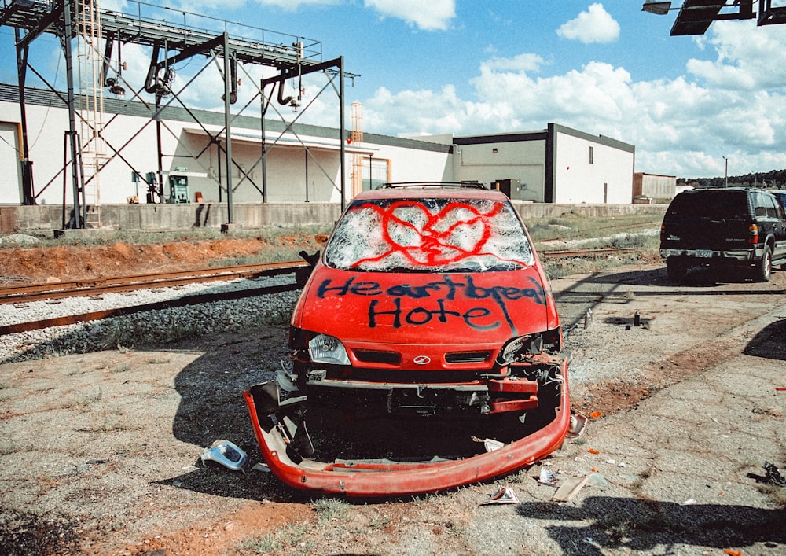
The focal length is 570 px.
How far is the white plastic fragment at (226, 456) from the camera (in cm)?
393.8
